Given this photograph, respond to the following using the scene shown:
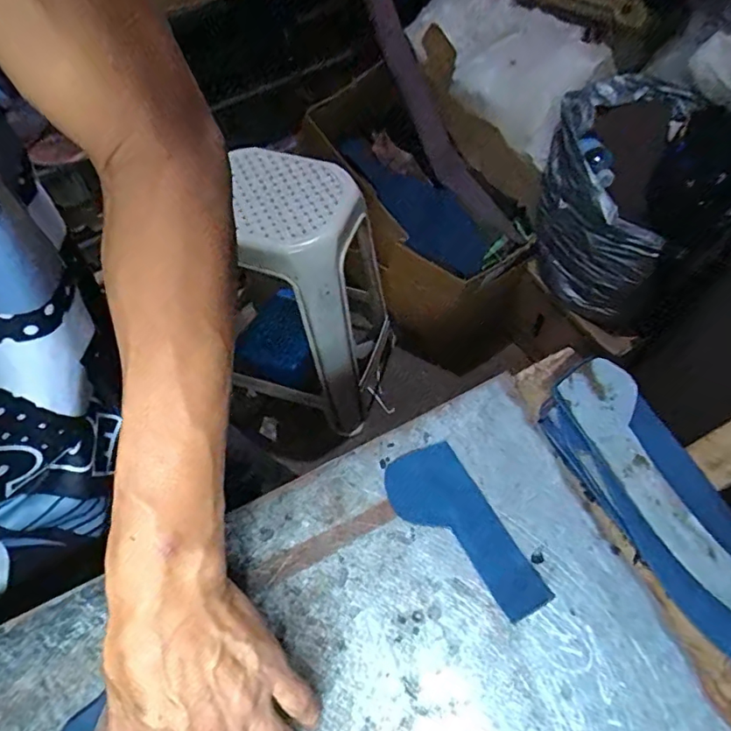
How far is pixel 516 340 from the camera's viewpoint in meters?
1.45

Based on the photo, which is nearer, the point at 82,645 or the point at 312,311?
the point at 82,645

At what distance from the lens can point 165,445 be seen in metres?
0.26

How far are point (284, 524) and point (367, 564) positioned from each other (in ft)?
0.22

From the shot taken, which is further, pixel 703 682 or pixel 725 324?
pixel 725 324

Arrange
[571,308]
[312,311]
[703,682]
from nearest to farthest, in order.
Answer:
[703,682] < [312,311] < [571,308]

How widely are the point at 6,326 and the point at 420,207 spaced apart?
4.507ft

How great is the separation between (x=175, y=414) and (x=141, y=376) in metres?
0.03

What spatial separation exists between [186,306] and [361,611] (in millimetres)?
233

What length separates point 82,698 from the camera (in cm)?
31.4

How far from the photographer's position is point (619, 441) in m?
0.37

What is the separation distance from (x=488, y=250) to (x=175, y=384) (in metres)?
1.29

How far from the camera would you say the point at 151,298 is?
26.1 cm

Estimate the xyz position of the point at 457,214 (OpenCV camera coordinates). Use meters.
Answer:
(0.272, -0.442, 1.478)

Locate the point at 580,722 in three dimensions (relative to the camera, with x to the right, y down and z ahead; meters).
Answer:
(0.138, 0.230, 0.310)

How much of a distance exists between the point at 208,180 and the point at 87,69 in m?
0.07

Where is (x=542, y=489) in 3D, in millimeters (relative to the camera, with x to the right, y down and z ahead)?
(137, 96, 378)

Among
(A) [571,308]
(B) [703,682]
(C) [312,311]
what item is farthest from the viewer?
(A) [571,308]

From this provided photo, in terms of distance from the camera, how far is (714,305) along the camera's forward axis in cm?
101.7

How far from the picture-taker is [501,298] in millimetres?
1419

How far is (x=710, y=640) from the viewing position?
32.7 centimetres

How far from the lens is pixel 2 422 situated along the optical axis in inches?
12.15

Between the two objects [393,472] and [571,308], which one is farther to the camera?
[571,308]
